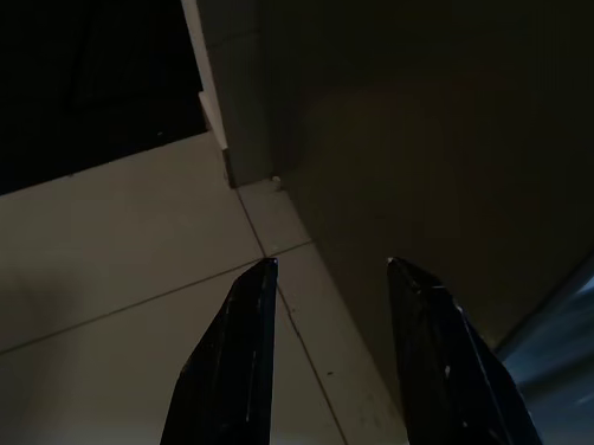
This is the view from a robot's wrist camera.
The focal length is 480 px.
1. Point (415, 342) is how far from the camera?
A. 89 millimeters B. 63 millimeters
A
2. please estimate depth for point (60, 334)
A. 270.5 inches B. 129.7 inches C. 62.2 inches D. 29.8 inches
D
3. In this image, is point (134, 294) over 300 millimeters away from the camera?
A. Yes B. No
A
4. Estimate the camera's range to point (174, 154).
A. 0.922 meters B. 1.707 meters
A
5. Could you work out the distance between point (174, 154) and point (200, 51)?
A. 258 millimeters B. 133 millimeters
A
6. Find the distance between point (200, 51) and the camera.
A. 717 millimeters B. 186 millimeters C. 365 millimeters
A
